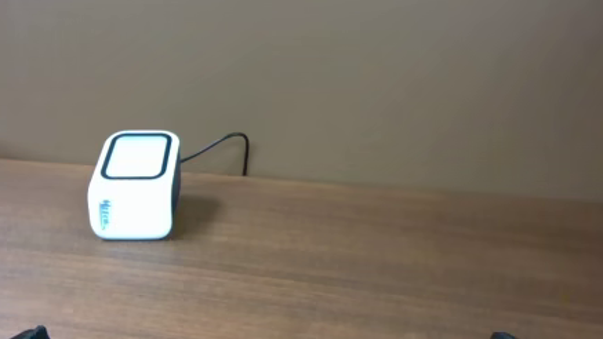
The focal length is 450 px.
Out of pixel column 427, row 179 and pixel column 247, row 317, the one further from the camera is pixel column 427, row 179.
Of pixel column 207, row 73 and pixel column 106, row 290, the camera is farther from pixel column 207, row 73.
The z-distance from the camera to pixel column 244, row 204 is 567mm.
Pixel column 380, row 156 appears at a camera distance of 620mm.
